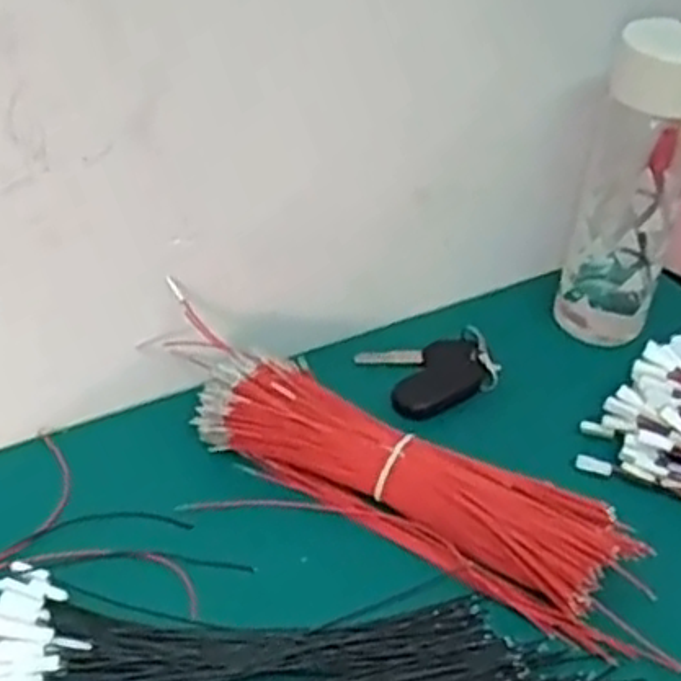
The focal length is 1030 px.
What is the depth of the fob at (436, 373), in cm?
62.8
